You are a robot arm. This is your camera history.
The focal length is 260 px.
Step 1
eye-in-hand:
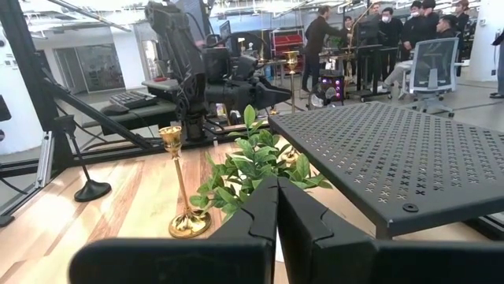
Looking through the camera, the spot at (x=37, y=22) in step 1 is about 326 cm away.
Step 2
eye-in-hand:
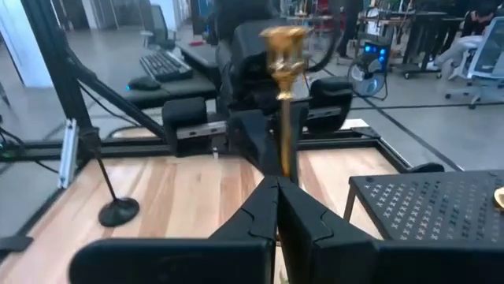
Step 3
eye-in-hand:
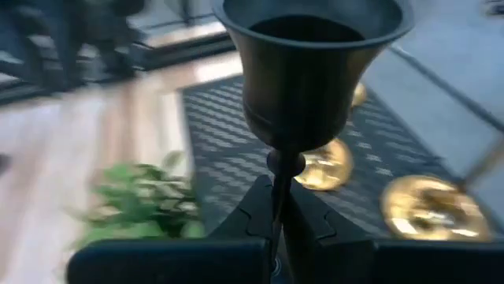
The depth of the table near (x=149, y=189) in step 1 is 52 cm.
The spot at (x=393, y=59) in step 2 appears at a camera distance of 416 cm.
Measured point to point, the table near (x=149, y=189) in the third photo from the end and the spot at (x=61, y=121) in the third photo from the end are 20 cm apart.
